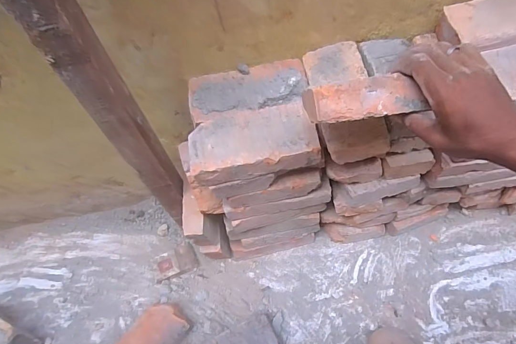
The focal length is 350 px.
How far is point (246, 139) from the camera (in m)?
0.496
